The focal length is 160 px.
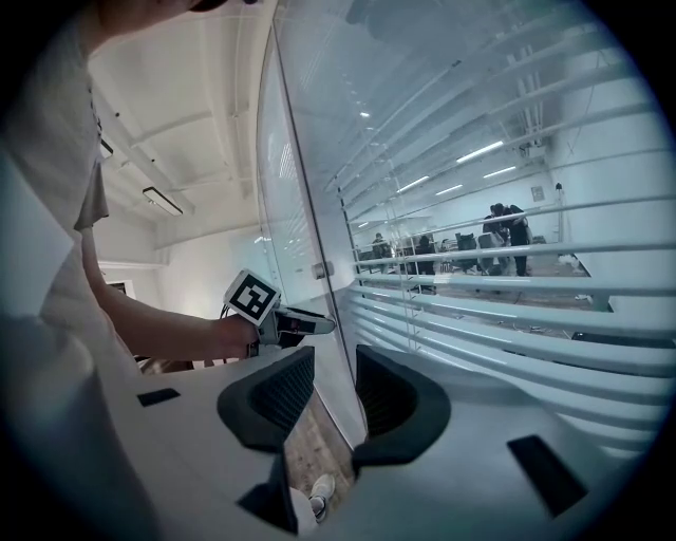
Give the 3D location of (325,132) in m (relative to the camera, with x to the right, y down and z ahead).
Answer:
(-0.019, -0.252, 0.243)

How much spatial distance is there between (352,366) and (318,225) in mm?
315

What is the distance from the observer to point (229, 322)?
213 mm

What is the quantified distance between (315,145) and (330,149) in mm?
68

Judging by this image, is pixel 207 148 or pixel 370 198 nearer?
pixel 370 198

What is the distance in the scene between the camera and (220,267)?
3.682 metres

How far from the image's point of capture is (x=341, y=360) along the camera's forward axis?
1.152 feet

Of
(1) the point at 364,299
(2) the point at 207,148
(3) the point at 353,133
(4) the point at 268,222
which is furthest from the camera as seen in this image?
(2) the point at 207,148

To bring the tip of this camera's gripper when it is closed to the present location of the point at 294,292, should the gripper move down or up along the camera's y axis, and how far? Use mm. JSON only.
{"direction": "down", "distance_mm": 86}

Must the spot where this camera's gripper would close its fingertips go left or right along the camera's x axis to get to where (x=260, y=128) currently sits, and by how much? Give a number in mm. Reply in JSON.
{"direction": "left", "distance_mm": 574}

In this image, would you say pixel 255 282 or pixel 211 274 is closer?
pixel 255 282

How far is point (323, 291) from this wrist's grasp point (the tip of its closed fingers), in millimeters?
224

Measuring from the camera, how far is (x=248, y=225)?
4054 mm

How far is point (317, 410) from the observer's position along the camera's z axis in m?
1.118

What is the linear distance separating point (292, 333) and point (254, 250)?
4405 mm

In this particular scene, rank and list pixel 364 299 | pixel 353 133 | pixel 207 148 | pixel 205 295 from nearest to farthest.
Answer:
pixel 353 133
pixel 364 299
pixel 207 148
pixel 205 295

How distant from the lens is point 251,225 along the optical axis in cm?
408.3

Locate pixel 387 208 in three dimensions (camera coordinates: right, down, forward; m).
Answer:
(0.062, -0.073, 0.184)

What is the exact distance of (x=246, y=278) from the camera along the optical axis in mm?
220

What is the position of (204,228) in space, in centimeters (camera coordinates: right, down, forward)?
(-361.4, -108.4, 358.0)

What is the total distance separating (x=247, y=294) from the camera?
216 mm

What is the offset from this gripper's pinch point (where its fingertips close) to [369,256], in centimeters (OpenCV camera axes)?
(5.7, -7.1, 13.2)

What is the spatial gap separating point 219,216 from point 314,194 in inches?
192.25

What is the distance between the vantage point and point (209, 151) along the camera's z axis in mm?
2039

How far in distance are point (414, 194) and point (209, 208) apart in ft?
17.352

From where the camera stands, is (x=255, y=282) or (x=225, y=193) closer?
(x=255, y=282)

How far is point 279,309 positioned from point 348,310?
0.436 feet
